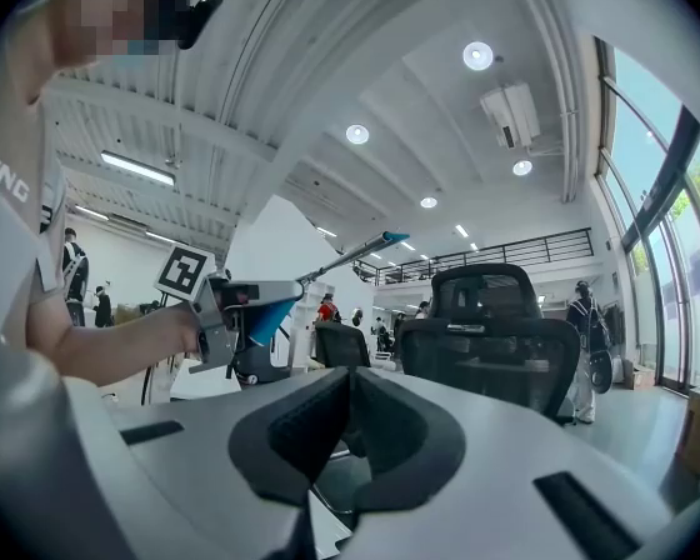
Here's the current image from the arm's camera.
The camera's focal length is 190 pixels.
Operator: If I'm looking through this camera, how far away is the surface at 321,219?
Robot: 667.7 cm.
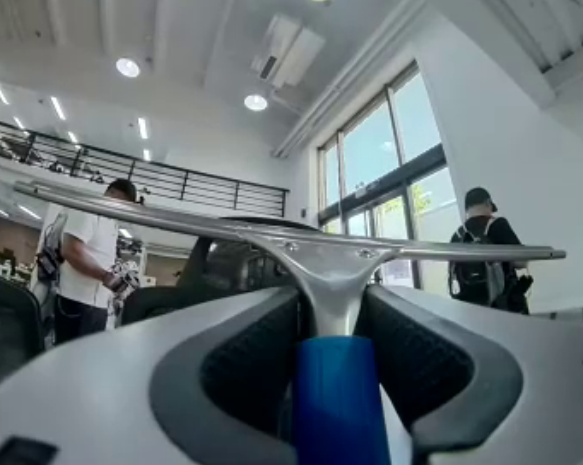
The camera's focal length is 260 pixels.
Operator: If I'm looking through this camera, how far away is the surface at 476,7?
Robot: 83.4 cm.
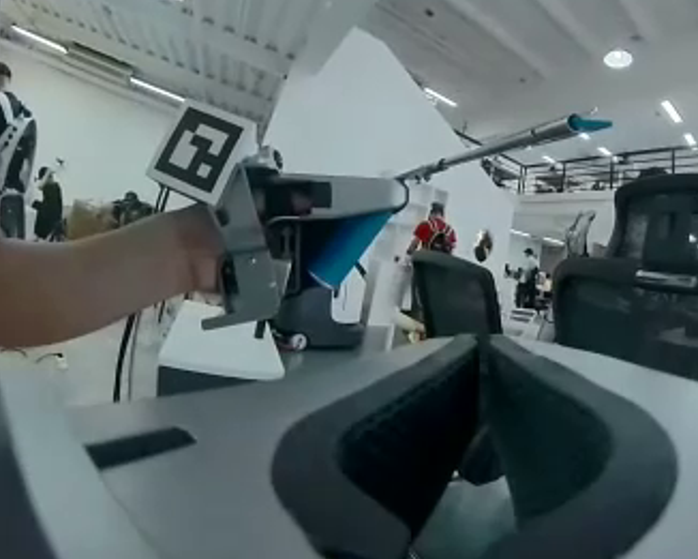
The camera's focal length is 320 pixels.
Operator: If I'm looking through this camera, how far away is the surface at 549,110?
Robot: 531.6 cm.
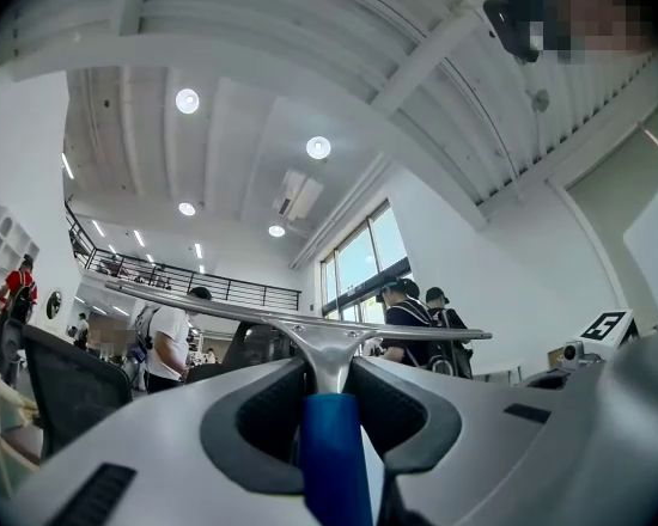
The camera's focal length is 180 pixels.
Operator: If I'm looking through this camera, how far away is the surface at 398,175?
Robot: 362.9 cm.
